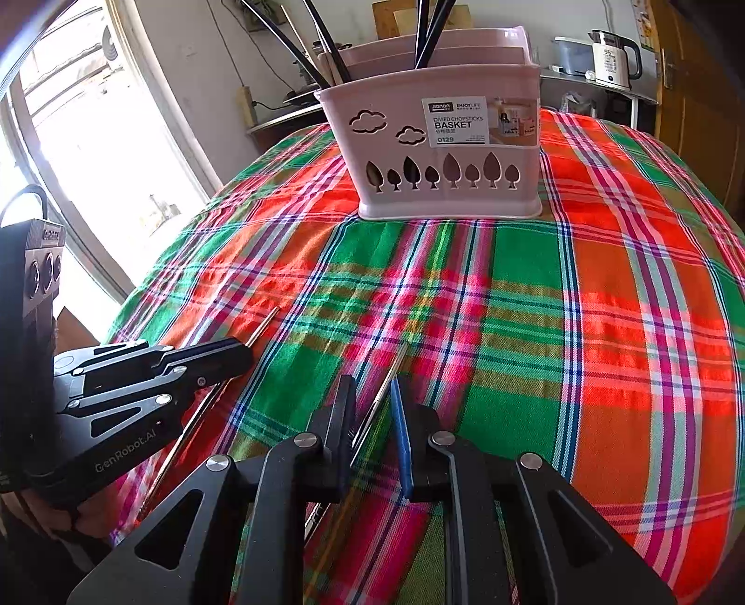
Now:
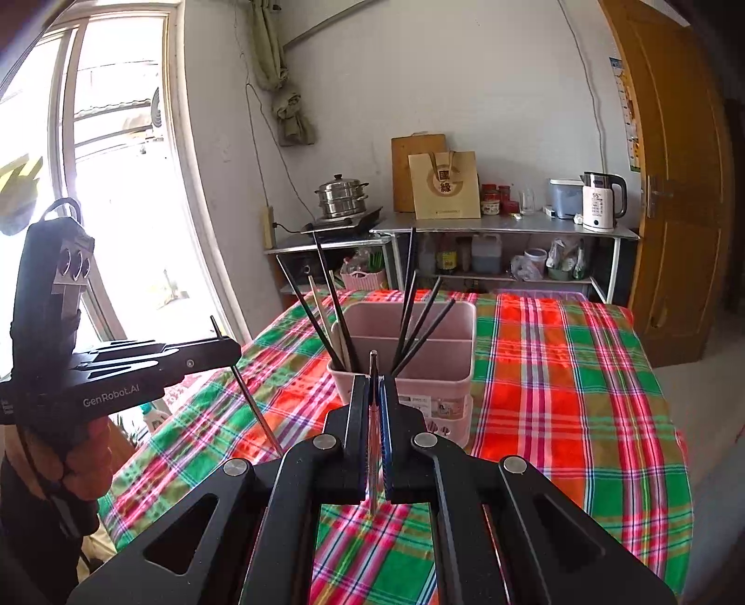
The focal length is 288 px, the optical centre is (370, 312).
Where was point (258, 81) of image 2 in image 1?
out of view
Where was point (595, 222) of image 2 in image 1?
[609, 78]
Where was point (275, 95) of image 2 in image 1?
out of view
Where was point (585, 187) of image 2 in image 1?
[595, 44]
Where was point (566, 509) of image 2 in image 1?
on the gripper
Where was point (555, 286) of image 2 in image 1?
hidden
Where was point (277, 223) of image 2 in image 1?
[256, 101]
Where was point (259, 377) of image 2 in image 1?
[235, 203]
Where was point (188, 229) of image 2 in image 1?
[160, 129]
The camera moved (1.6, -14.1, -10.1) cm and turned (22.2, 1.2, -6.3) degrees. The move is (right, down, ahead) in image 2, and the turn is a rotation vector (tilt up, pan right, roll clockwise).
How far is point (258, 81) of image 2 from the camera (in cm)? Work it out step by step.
Same point in image 1: out of view, so can't triangulate
Depth by eye ≈ 116.0 cm
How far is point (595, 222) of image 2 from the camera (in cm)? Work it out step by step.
Same point in image 1: (609, 78)
Lens distortion: too large to triangulate
Depth by eye ≈ 82.4 cm
